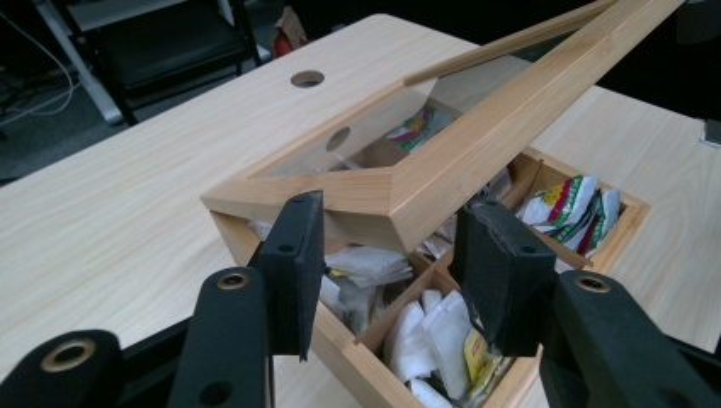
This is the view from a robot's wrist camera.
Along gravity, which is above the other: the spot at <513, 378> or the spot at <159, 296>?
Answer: spot at <513, 378>
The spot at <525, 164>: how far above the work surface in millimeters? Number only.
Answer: 66
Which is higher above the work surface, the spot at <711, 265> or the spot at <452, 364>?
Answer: spot at <452, 364>
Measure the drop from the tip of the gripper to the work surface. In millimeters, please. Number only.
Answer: 188
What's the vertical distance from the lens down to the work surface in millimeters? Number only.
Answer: 278
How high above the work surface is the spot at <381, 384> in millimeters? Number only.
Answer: 74
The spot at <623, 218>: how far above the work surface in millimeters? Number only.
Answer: 75
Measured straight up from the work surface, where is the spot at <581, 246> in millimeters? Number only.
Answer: 63
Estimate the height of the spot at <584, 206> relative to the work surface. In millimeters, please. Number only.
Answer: 78
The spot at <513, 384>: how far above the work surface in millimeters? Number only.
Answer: 73
